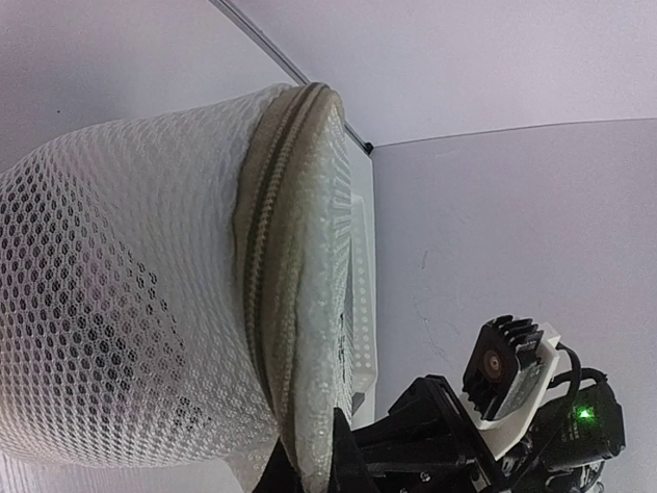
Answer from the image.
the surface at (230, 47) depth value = 0.376 metres
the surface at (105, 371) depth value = 0.091 metres
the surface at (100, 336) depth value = 0.092 metres
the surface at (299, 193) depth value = 0.078 metres
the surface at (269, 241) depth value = 0.078 metres
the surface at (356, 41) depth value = 0.507 metres
